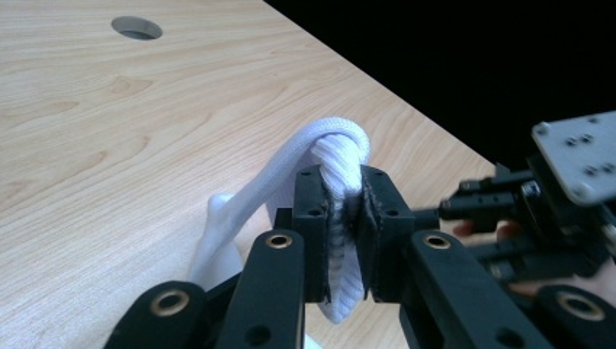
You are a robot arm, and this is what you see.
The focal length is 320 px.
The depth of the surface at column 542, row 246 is 19.5 cm.
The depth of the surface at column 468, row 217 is 23.9 cm.
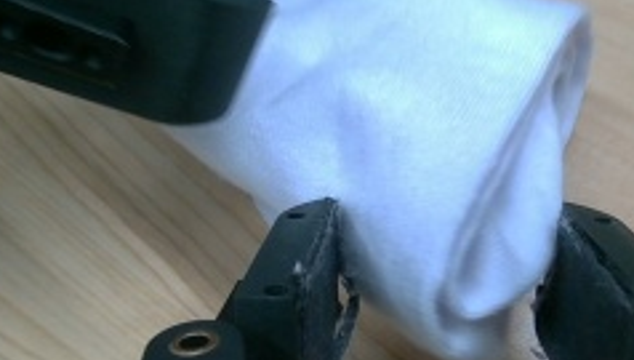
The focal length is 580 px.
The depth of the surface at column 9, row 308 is 14.9 cm.
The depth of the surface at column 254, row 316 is 6.9 cm.
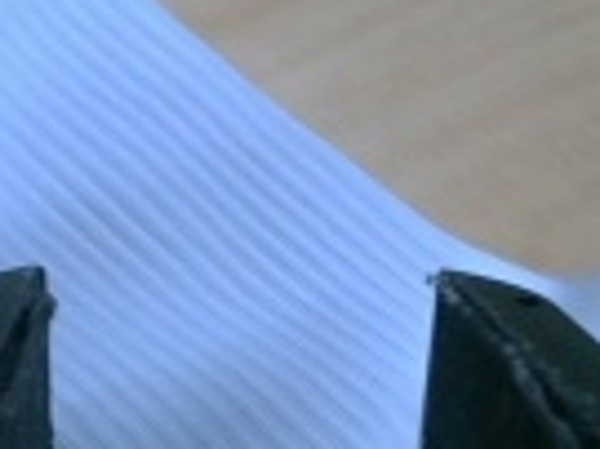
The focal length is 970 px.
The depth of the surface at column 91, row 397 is 12.3 cm.
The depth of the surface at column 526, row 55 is 19.1 cm.
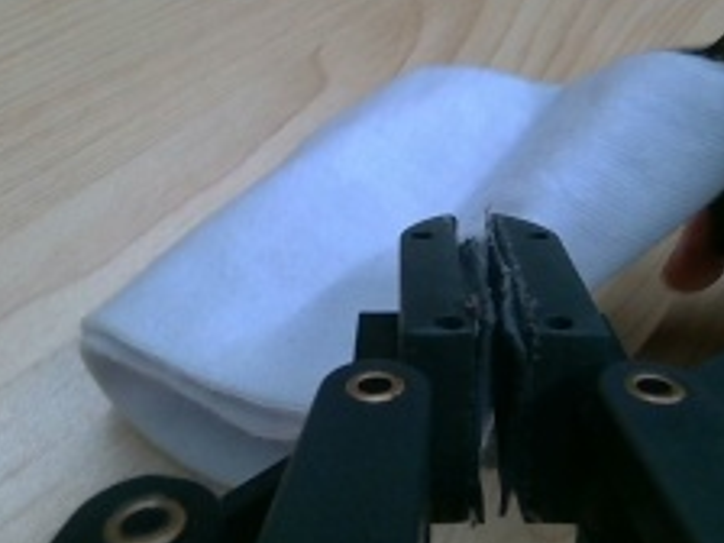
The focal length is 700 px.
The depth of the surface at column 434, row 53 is 22.6 cm.
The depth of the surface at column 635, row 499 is 6.1 cm.
